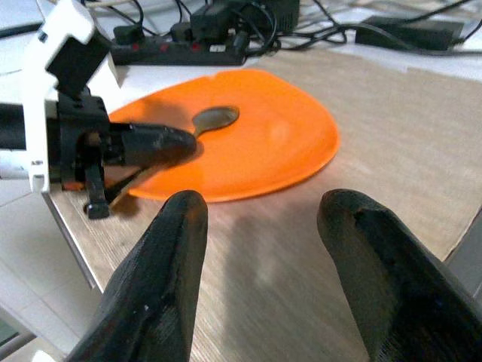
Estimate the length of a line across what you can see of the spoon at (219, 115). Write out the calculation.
Physical size: about 4.9 cm
Edge pixels: (193, 126), (238, 109)
Size in the image = sqrt((238 - 193)^2 + (126 - 109)^2) = 48 px
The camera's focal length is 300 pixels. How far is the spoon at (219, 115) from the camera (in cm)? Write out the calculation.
Distance from the camera = focal length * physical size / size in the image = 300 * 4.9 / 48 = 30.6 cm
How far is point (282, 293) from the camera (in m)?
0.158
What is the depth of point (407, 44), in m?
0.427
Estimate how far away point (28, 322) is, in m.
0.786
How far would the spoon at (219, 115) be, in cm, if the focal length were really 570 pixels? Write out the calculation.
Distance from the camera = focal length * physical size / size in the image = 570 * 4.9 / 48 = 58.2 cm
